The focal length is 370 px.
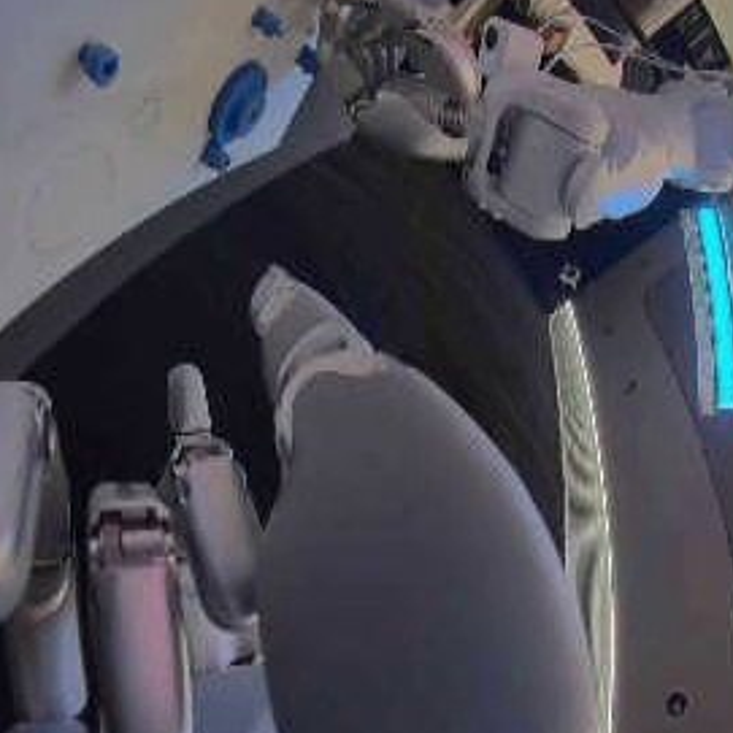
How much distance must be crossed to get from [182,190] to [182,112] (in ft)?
0.282

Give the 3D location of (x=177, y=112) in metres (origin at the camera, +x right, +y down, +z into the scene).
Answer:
(-0.117, -0.143, 0.205)

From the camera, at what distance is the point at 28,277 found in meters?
0.154

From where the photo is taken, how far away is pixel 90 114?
0.444 feet

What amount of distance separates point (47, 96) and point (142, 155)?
10.9 centimetres

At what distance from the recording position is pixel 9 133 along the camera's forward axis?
87mm

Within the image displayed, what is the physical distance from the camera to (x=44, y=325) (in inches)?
8.13

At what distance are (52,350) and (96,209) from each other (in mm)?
111

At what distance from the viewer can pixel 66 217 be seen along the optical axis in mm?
161

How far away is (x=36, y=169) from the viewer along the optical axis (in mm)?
120

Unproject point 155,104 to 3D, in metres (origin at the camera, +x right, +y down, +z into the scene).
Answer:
(-0.117, -0.134, 0.179)

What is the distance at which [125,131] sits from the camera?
0.169m

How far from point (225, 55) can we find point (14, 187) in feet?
0.513

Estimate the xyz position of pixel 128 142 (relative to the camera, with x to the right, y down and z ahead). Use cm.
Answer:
(-13.5, -11.6, 17.8)

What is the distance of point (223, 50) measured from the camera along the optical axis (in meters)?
0.204

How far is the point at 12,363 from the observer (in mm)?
183
